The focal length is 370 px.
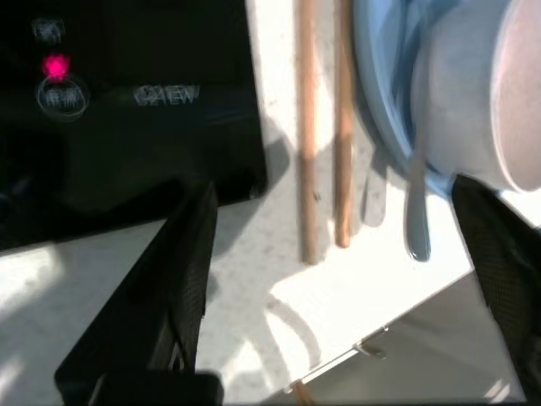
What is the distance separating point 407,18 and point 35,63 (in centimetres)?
16.5

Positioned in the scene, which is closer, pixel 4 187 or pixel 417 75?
pixel 4 187

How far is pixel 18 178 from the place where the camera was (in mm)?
112

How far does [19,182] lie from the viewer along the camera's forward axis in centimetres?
11.2

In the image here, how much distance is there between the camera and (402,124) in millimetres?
185

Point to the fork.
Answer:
(416, 225)

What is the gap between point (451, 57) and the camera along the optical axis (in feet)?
0.539

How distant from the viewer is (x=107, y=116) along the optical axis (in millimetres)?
122

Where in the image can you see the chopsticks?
(343, 143)

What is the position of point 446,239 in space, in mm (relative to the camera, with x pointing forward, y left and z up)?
(229, -114, -24)

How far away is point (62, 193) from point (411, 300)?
0.625 feet

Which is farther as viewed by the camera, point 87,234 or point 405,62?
point 405,62

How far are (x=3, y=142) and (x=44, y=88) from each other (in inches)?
0.76

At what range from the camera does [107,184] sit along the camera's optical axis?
124 millimetres

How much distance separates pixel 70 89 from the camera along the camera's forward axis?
0.117m

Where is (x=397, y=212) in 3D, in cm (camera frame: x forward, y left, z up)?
(20.4, -7.2, -0.6)

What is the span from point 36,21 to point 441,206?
217 mm

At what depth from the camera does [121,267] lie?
133mm
